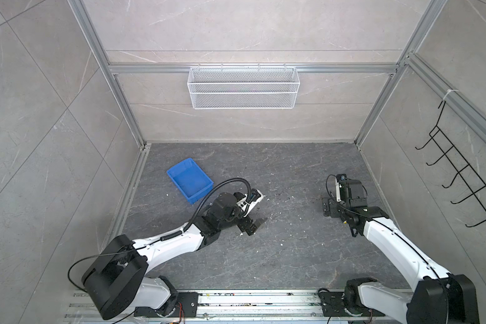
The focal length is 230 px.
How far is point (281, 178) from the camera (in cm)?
108.7
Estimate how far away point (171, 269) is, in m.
0.826
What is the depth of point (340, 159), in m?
1.167
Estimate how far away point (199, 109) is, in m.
0.965
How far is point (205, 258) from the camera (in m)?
0.850
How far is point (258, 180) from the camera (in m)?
1.078
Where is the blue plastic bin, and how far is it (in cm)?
(195, 184), 107.6 cm
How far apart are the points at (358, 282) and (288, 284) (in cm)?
23.3
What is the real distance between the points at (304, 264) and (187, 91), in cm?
78.9
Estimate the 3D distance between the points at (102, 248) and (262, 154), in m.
0.819
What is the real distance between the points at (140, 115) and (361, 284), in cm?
113.8
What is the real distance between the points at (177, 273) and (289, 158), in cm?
72.4
